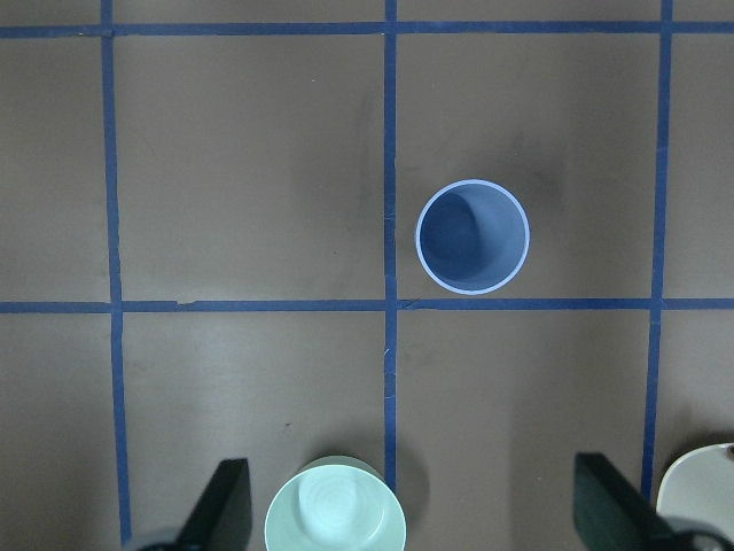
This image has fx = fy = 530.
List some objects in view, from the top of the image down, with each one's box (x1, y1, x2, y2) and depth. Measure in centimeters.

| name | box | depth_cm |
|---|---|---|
| blue cup | [415, 179, 530, 295] | 46.7 |
| light green cup | [265, 456, 406, 551] | 49.3 |

